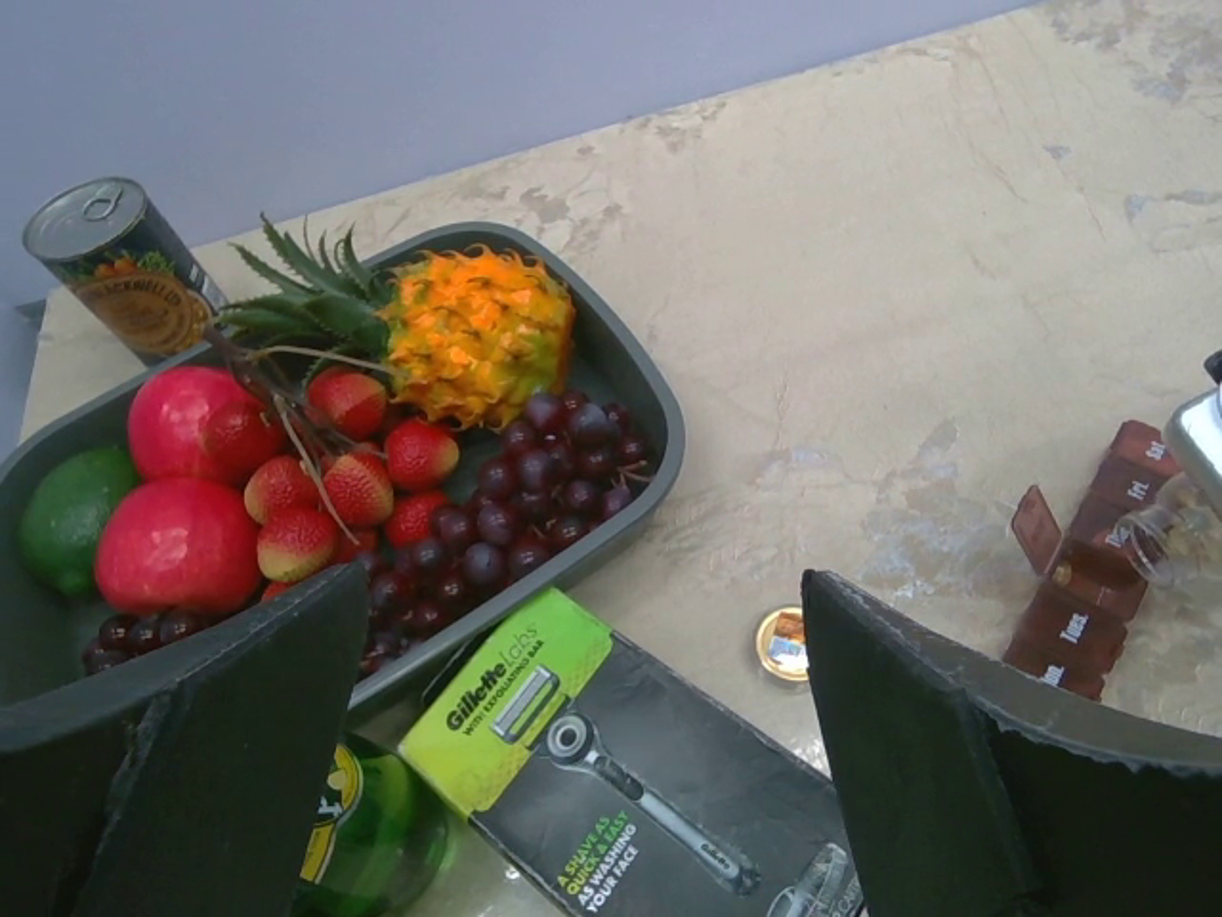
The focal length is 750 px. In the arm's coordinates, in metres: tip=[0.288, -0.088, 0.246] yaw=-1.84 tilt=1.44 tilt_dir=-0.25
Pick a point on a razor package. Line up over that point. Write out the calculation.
Razor package: pixel (621, 788)
Spot straight below the gripper: (662, 778)
Error right in the image ≈ -0.017 m
Error up in the image ≈ -0.003 m
Image right, in the arm's axes = (cos(yaw), sin(yaw)) = (cos(-1.84), sin(-1.84)) = (-0.266, -0.964)
Image up, in the arm's axes = (-sin(yaw), cos(yaw)) = (0.964, -0.266)
Move = error right × image right + error up × image up = -0.017 × (-0.266, -0.964) + (-0.003) × (0.964, -0.266) = (0.002, 0.017) m
Target = tip + move = (0.288, -0.088) + (0.002, 0.017) = (0.290, -0.071) m
Distance to move = √(0.002² + 0.017²) = 0.017 m
Lined up before moving (within 0.02 m)? 0.017 < 0.02, so yes
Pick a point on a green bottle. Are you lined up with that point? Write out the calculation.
Green bottle: pixel (375, 851)
Spot straight below the gripper: (662, 778)
Error right in the image ≈ -0.103 m
Error up in the image ≈ -0.027 m
Image right, in the arm's axes = (cos(yaw), sin(yaw)) = (cos(-1.84), sin(-1.84)) = (-0.266, -0.964)
Image up, in the arm's axes = (-sin(yaw), cos(yaw)) = (0.964, -0.266)
Move = error right × image right + error up × image up = -0.103 × (-0.266, -0.964) + (-0.027) × (0.964, -0.266) = (0.001, 0.106) m
Target = tip + move = (0.288, -0.088) + (0.001, 0.106) = (0.289, 0.018) m
Distance to move = √(0.001² + 0.106²) = 0.106 m
Lined up (within 0.02 m)? 0.106 ≥ 0.02, so no
